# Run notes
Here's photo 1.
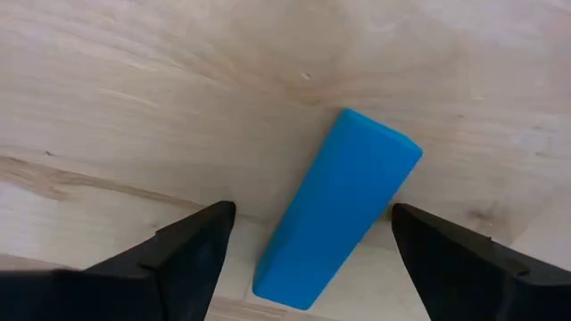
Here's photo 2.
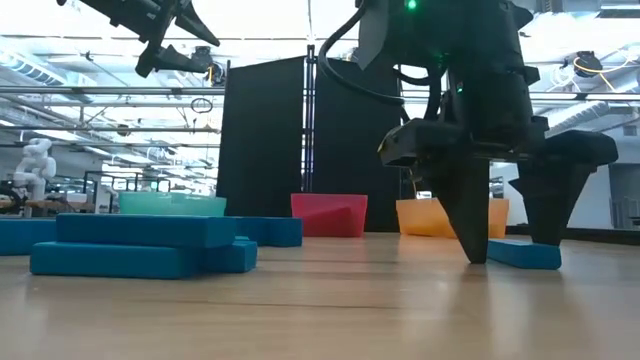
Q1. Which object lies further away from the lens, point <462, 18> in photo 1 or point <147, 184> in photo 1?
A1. Point <147, 184> in photo 1.

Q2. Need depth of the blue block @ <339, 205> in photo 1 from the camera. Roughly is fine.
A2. Roughly 0.09 meters.

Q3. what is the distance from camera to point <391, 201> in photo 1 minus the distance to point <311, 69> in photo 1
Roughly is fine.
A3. Roughly 0.02 meters.

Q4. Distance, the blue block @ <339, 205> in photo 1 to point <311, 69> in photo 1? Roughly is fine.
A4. Roughly 0.04 meters.

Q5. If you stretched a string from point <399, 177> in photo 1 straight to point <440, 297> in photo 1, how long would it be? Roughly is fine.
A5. Roughly 0.03 meters.

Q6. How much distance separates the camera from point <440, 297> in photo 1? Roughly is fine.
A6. Roughly 0.08 meters.

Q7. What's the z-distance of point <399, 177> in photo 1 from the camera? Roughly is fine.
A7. Roughly 0.08 meters.

